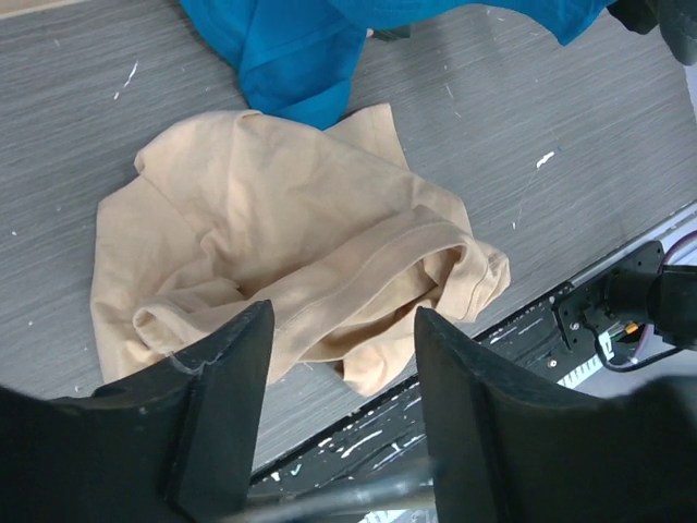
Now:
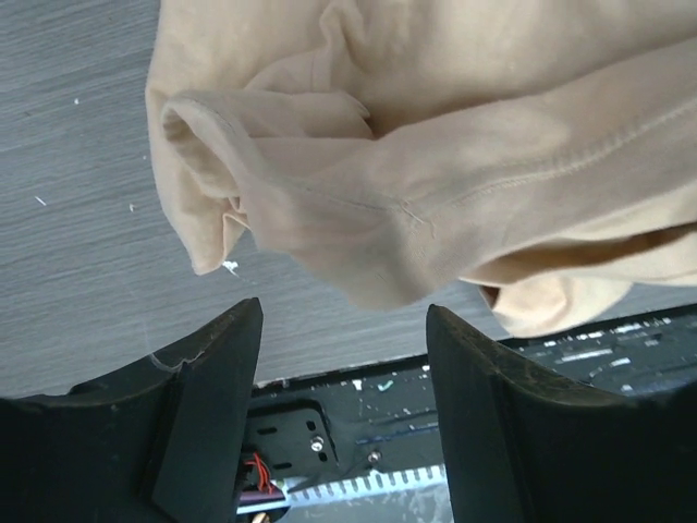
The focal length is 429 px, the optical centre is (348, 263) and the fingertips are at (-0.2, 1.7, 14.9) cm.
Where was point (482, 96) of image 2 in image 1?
[296, 264]
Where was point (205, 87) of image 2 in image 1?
[132, 293]
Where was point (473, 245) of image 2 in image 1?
[307, 336]
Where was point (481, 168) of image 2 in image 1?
[301, 300]
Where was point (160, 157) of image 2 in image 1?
[105, 343]
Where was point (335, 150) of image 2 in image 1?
[228, 310]
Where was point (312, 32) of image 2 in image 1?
[195, 250]
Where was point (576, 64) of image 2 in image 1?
[334, 242]
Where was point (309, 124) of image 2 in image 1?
[209, 300]
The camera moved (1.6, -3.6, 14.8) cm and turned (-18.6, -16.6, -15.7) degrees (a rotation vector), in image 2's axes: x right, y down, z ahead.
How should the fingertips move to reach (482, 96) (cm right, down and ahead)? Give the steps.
Same point in image 1: (296, 264)
Lens distortion: small
Without the rotation = (296, 264) rotated by (18.6, 16.6, 15.7) degrees = (443, 122)
Parallax in x = 443 - 482 = -39 px
Pixels from centre = 443 - 348 = 95 px
Depth = (focal length * move right - pixels from centre * move ahead) / parallax = (429 * 1.6 - 95 * 14.8) / (-39) = (686.4 - 1406) / (-39) = -719.6 / (-39) = 18.5 cm
Right of the camera = (x - centre x) * depth / focal length = (482 - 348) * 18.5 / 429 = 5.8 cm
Down from the camera = (y - centre y) * depth / focal length = (96 - 263) * 18.5 / 429 = -7.2 cm
From the fingertips = (right, down, depth) - fingertips = (5.8, -7.2, 18.5) - (-0.2, 1.7, 14.9) = (6.0, -8.9, 3.6) cm
Between the fingers? no
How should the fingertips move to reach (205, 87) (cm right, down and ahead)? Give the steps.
Same point in image 1: (132, 293)
Lens distortion: small
Without the rotation = (132, 293) rotated by (18.6, 16.6, 15.7) degrees = (283, 115)
Parallax in x = 283 - 205 = 78 px
Pixels from centre = 283 - 348 = -65 px
Depth = (focal length * move right - pixels from centre * move ahead) / parallax = (429 * 1.6 - (-65) * 14.8) / 78 = (686.4 - (-962)) / 78 = 1648.4 / 78 = 21.1 cm
Right of the camera ~ -7.2 cm
Down from the camera ~ -8.8 cm
From the fingertips = (right, down, depth) - fingertips = (-7.2, -8.8, 21.1) - (-0.2, 1.7, 14.9) = (-7.0, -10.5, 6.2) cm
Between the fingers? no
